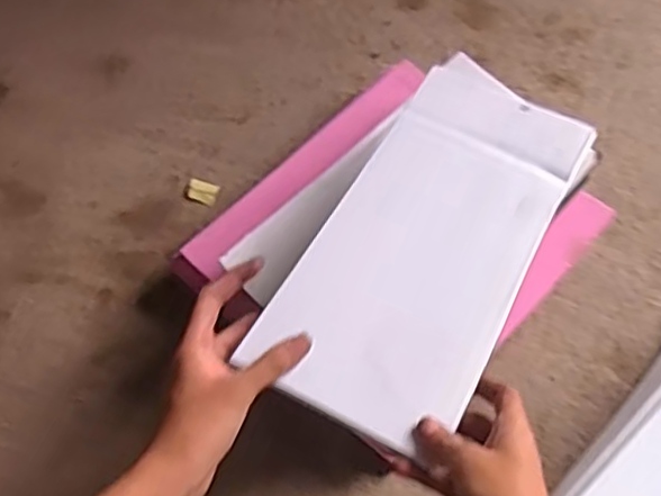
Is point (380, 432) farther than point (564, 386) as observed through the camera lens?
No

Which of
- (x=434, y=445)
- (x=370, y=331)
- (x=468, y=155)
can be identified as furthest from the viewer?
(x=468, y=155)

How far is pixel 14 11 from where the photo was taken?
2.606ft

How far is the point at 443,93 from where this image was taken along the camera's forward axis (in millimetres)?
554

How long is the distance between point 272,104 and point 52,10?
0.869 ft

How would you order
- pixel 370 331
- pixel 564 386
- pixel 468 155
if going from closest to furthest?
1. pixel 370 331
2. pixel 468 155
3. pixel 564 386

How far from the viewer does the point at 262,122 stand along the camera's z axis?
2.428 feet

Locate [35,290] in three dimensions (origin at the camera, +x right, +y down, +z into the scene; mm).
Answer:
(-256, 37, 657)

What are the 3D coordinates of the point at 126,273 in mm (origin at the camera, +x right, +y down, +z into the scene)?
(-179, 23, 660)

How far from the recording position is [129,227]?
0.682 metres

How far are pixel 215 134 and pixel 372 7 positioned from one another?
0.233 m

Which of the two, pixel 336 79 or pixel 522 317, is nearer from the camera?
pixel 522 317

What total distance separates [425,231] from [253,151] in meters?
0.279

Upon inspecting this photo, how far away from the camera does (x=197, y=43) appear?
78.4 centimetres

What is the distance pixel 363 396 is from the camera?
44.7cm

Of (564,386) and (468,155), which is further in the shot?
(564,386)

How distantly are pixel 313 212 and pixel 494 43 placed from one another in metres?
0.352

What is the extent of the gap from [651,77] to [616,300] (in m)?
0.271

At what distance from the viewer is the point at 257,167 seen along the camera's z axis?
72.3cm

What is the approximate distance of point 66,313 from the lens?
2.112 feet

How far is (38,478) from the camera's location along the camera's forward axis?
58.1cm

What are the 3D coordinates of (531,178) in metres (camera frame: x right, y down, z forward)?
(0.144, -0.050, 0.520)

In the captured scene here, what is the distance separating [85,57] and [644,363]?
2.033 ft
